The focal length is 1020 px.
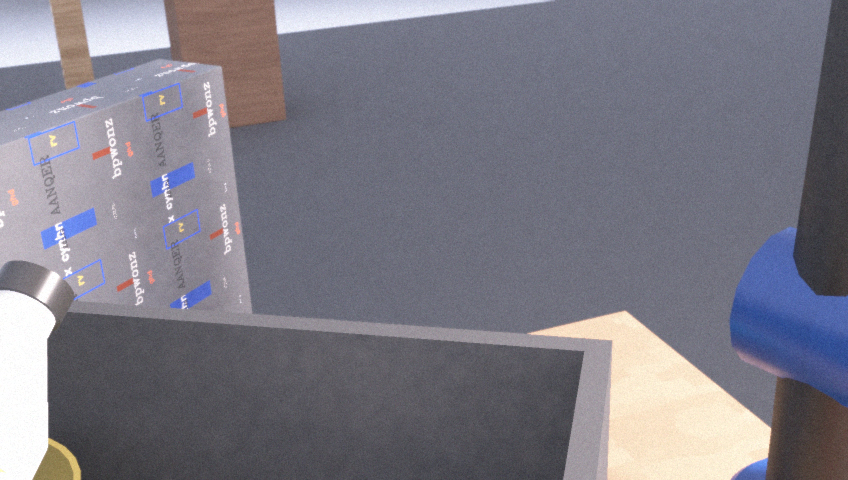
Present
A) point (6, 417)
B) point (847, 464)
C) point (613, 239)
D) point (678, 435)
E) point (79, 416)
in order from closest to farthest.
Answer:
point (6, 417), point (79, 416), point (847, 464), point (678, 435), point (613, 239)

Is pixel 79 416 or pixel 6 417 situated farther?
pixel 79 416

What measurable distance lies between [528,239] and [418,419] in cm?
215.1

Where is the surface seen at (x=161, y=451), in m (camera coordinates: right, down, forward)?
(-0.132, 0.106, 0.510)

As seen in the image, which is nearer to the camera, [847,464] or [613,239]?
[847,464]

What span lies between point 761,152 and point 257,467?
2872 mm

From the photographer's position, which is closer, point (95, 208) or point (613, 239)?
point (95, 208)

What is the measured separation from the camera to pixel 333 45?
467.6cm

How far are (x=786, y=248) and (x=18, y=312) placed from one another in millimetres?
399

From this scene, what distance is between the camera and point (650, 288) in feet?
7.618

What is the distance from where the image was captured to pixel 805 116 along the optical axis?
3.425 m

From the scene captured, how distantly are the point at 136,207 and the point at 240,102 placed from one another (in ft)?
9.884

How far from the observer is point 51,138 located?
0.549m

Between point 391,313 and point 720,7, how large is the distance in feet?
11.394

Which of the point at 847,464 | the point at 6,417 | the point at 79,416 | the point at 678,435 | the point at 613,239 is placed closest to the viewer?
the point at 6,417

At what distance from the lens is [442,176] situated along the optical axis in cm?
304.6

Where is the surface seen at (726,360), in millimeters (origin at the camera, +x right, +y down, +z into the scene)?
(601, 239, 2023)

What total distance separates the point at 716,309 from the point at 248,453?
6.122ft

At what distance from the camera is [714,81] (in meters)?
3.861

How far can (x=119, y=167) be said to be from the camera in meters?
0.596

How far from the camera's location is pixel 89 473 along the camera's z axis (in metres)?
0.528

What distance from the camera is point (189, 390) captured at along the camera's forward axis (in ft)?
1.609

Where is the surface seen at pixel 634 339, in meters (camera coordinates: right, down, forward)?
(0.181, 0.086, 0.877)
